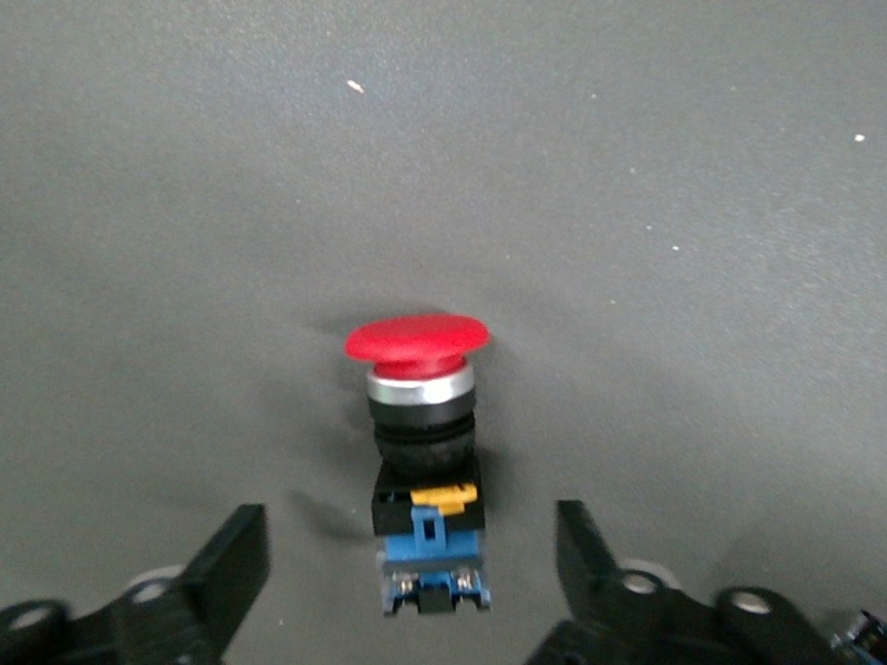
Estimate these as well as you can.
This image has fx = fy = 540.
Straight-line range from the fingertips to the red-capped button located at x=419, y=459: 0.041 meters.
